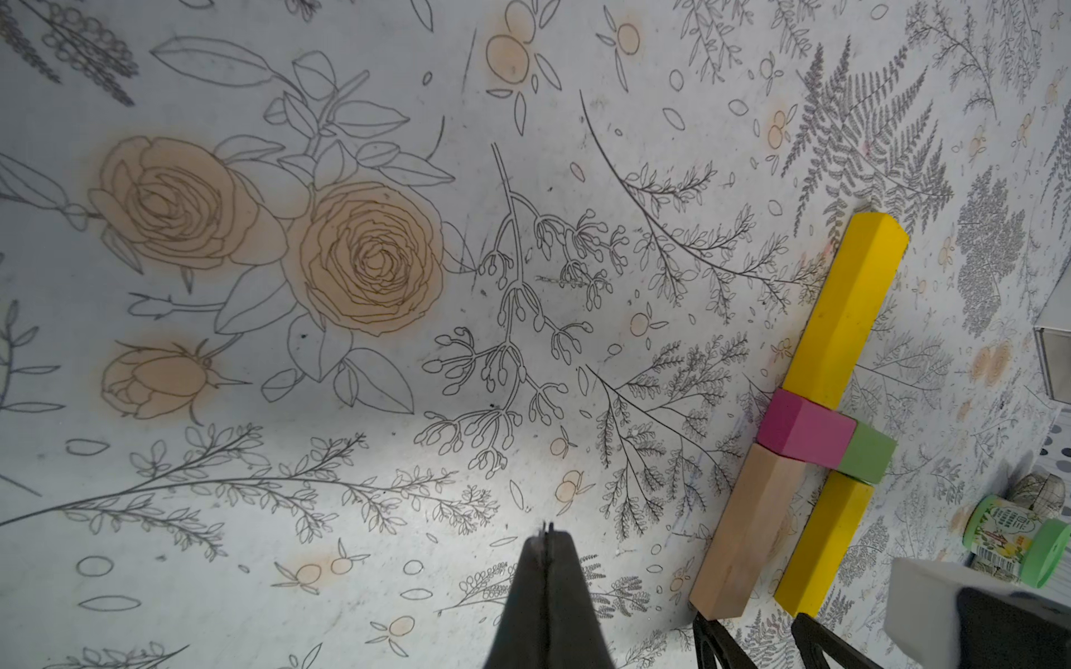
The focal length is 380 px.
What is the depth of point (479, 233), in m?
0.12
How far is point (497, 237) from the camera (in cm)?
11.8
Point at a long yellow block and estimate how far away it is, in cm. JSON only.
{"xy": [876, 238], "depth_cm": 18.2}
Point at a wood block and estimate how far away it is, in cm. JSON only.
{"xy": [771, 475], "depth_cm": 19.5}
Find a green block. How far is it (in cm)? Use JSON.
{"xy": [868, 454], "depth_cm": 23.4}
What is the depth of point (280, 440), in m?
0.10
